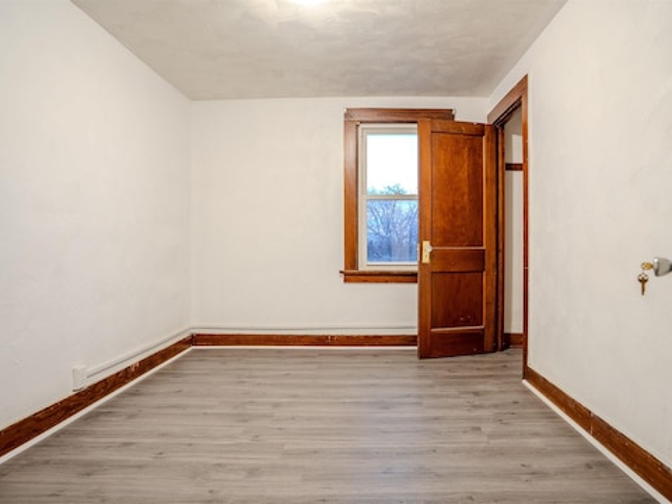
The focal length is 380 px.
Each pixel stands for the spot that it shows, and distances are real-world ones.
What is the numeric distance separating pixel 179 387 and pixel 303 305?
1372 millimetres

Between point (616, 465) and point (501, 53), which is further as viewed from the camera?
point (501, 53)

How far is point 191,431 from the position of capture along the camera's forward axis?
2117 mm

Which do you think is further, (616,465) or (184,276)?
(184,276)

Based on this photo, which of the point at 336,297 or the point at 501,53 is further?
the point at 336,297

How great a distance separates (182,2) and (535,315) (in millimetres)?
3041

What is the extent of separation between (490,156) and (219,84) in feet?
8.33

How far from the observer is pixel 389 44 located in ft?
8.88

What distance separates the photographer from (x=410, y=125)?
12.5 feet

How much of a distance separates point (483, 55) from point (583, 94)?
105cm

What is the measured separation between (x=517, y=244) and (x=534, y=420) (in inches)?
82.5

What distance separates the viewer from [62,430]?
2.20 meters

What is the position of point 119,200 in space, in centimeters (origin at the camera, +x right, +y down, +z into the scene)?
(-154, -37, 284)

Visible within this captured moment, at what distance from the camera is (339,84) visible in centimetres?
347

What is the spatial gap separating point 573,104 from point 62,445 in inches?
130

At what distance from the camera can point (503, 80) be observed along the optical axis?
3230 millimetres

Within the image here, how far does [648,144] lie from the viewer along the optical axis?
1539 mm

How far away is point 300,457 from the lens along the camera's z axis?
1819mm

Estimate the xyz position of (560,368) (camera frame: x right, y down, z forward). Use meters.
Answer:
(1.39, 0.72, 2.28)

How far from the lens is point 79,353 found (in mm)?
2418

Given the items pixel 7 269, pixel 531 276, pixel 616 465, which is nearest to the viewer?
pixel 616 465

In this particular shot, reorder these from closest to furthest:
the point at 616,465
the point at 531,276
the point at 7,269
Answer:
the point at 616,465 < the point at 7,269 < the point at 531,276

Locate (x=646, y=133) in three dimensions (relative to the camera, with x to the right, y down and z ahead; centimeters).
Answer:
(133, -51, 155)
